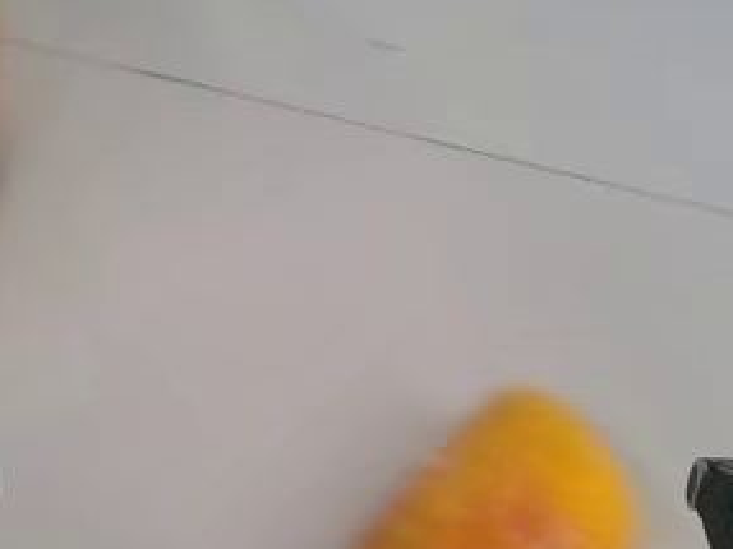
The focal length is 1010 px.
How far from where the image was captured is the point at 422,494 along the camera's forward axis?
0.674 feet

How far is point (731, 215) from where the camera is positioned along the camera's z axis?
31.5 centimetres

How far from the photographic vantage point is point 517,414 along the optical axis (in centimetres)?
21.5

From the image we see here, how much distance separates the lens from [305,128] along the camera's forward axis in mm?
333

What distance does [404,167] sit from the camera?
32.3 centimetres

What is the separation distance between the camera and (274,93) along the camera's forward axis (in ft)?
1.124

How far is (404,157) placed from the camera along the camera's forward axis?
0.326m
